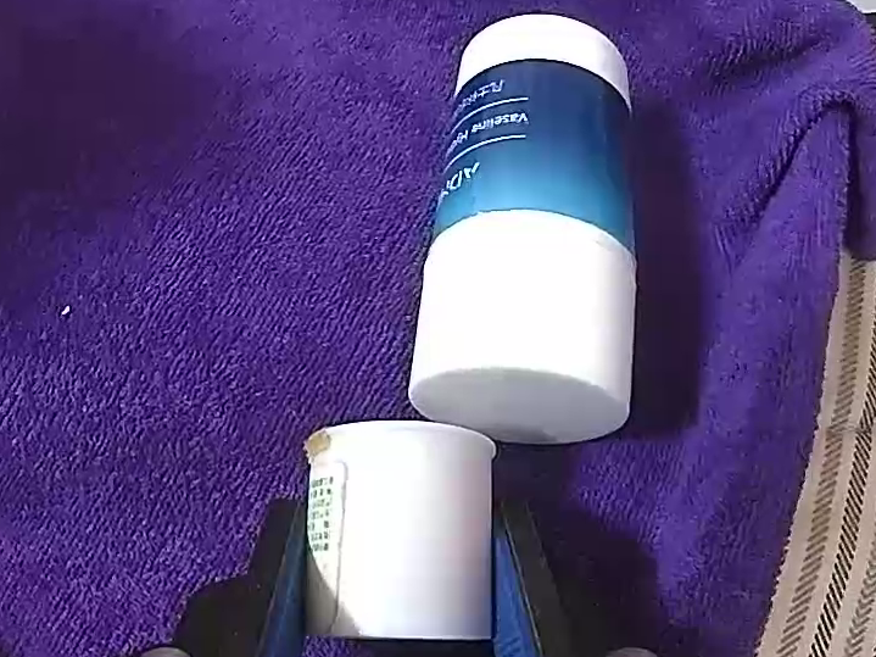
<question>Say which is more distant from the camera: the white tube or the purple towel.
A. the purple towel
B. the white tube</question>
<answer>A. the purple towel</answer>
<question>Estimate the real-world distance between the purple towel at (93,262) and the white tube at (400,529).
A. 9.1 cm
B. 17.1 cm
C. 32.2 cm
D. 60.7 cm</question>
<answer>A. 9.1 cm</answer>
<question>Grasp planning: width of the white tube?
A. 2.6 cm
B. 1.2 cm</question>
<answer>A. 2.6 cm</answer>
